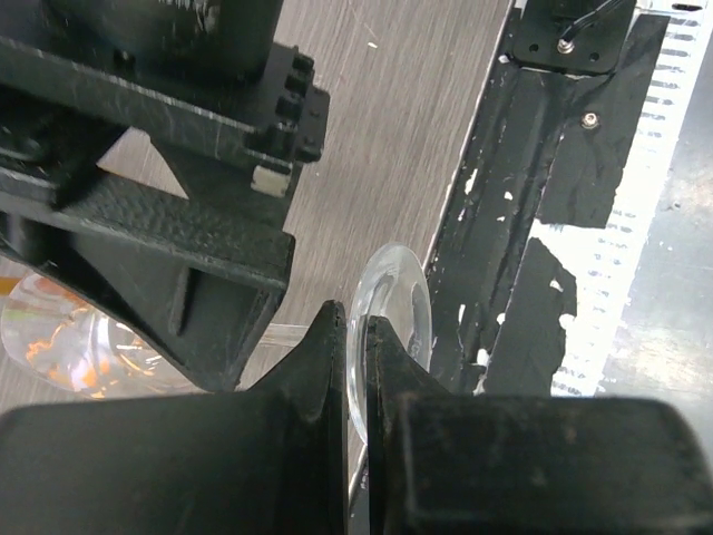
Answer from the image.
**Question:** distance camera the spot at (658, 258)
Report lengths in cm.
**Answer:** 29.8 centimetres.

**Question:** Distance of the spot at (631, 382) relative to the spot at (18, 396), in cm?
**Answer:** 54.1 centimetres.

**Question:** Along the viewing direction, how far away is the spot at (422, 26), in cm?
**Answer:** 37.0 centimetres.

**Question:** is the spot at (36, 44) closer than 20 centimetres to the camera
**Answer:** Yep.

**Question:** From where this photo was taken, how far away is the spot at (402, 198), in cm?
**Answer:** 36.3 centimetres.

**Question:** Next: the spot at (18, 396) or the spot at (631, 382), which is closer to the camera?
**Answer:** The spot at (631, 382).

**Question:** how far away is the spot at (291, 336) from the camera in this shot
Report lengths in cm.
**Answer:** 38.1 centimetres.

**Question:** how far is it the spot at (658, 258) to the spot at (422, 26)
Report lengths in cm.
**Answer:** 24.1 centimetres.

